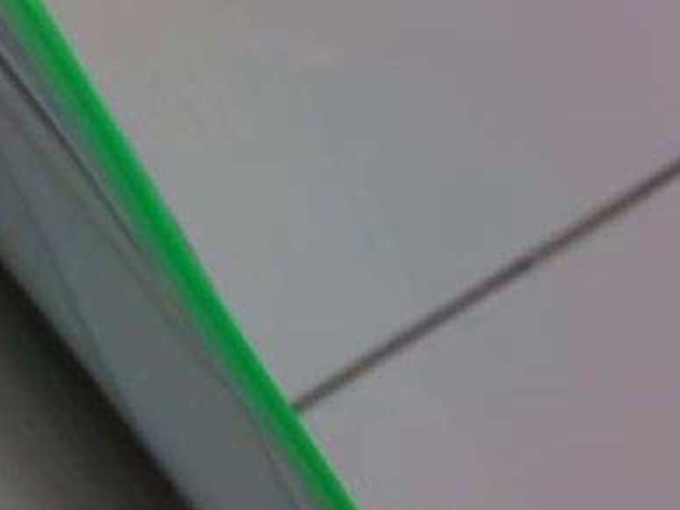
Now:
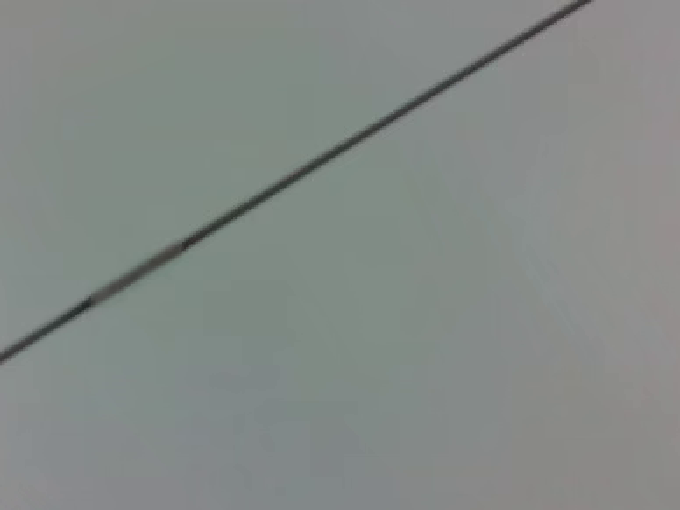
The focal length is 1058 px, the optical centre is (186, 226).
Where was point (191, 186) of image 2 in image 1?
[628, 133]
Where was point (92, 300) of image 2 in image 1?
[523, 266]
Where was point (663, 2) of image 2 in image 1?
out of view
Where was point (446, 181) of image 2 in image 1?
out of view
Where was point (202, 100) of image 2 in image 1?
[632, 36]
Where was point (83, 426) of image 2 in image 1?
[526, 399]
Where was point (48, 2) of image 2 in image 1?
out of view
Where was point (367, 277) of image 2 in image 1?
out of view
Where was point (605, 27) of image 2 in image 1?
out of view
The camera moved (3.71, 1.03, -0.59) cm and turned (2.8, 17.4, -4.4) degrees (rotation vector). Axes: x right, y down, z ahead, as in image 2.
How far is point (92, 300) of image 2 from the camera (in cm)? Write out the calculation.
Match in image 1: (523, 266)
Lens distortion: small
Without the rotation = (523, 266) rotated by (-2.8, -17.4, 4.4) degrees = (186, 328)
Parallax in x = 186 - 92 = 94 px
Pixels from centre = 186 - 186 = 0 px
Depth = (focal length * move right - pixels from centre * move ahead) / parallax = (1058 * 3.71 - 0 * (-0.59)) / 94 = (3925.18 - 0) / 94 = 3925.18 / 94 = 41.8 cm
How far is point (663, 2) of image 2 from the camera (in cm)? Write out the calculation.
Match in image 1: out of view, so can't triangulate
Depth: about 45.6 cm
